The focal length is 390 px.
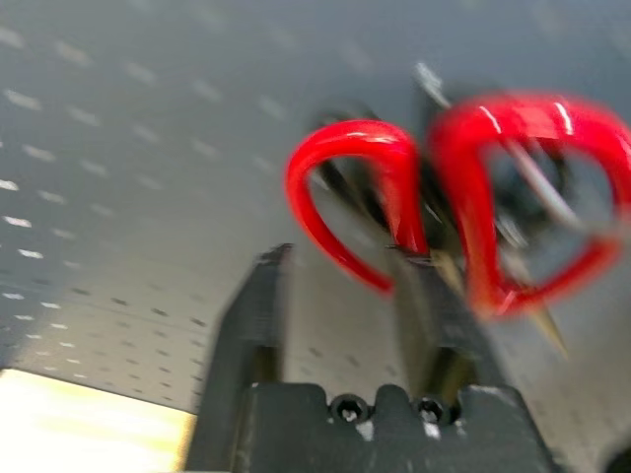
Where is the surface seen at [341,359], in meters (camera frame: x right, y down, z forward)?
(0.017, 0.074, 0.235)

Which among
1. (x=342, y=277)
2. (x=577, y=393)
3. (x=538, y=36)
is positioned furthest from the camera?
(x=577, y=393)

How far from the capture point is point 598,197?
129mm

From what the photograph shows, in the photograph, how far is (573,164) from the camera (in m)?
0.12

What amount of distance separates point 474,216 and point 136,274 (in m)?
0.17

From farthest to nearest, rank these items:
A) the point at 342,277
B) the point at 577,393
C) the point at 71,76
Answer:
the point at 577,393
the point at 342,277
the point at 71,76

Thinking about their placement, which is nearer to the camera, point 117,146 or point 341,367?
point 117,146

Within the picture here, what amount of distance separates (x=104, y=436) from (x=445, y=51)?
1.130ft

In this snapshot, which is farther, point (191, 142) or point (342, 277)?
point (342, 277)

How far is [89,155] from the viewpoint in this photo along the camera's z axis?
6.40 inches

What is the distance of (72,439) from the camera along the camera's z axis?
0.29 metres

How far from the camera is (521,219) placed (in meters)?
0.12

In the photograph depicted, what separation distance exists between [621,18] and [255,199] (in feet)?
0.43

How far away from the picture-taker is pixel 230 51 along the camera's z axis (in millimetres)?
127

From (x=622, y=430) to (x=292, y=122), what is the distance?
287 millimetres

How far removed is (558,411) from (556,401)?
1.2cm

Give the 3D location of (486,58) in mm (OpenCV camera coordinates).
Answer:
(53, -55, 118)

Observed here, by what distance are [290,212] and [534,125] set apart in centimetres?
10.1

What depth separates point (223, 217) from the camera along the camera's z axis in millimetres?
175

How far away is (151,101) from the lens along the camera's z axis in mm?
143

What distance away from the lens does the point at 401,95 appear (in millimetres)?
128

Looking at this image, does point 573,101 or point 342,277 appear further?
point 342,277

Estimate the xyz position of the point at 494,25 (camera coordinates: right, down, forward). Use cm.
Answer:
(5.3, -6.2, 11.2)
